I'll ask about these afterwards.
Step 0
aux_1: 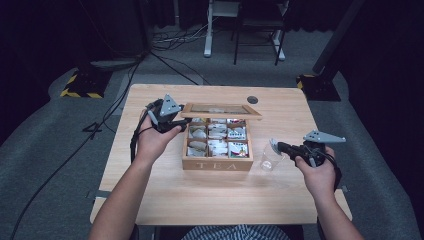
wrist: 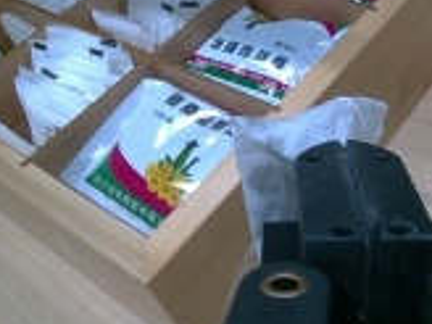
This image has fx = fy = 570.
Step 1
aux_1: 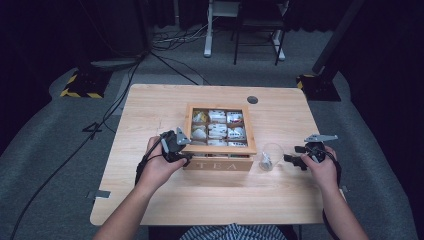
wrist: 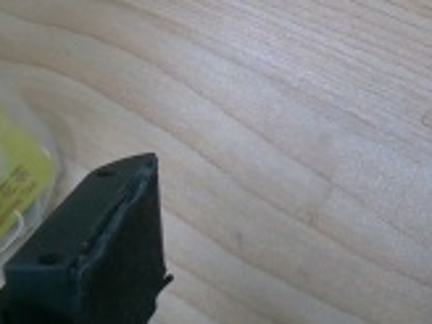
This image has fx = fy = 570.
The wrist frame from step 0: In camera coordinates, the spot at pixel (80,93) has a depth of 10.1 inches.
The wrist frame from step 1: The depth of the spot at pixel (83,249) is 2.8 inches.
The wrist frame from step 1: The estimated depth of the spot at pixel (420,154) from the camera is 4.9 inches.
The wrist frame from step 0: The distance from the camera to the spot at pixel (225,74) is 9.9 inches.
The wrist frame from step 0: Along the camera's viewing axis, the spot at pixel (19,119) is 11.4 inches out.
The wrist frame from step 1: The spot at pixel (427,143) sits 4.9 inches from the camera.
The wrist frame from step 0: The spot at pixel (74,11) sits 11.8 inches from the camera.
